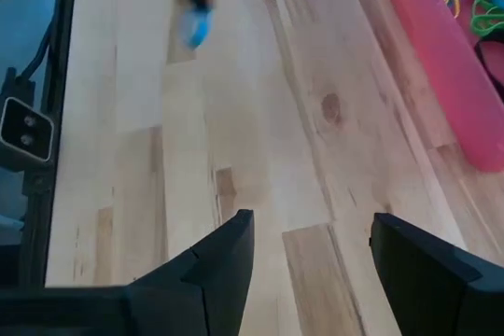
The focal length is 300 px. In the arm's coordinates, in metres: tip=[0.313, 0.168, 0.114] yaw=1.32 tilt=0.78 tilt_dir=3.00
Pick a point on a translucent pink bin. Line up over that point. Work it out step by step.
Translucent pink bin: at (500, 147)
Going straight down, the gripper lands at: (320, 262)
Offset right in the picture ~ 0.125 m
Offset up in the picture ~ 0.069 m
Picture right, in the arm's axes = (cos(yaw), sin(yaw)) = (cos(1.32), sin(1.32)) = (0.248, 0.969)
Picture up, in the arm's axes = (-sin(yaw), cos(yaw)) = (-0.969, 0.248)
Move = offset right * picture right + offset up * picture up = 0.125 * (0.248, 0.969) + 0.069 * (-0.969, 0.248) = (-0.036, 0.138) m
Target = tip + move = (0.313, 0.168) + (-0.036, 0.138) = (0.277, 0.306) m
Length of the move = sqrt((-0.036)**2 + 0.138**2) = 0.143 m
Lined up before the move (within 0.02 m)? 0.143 >= 0.02, so no
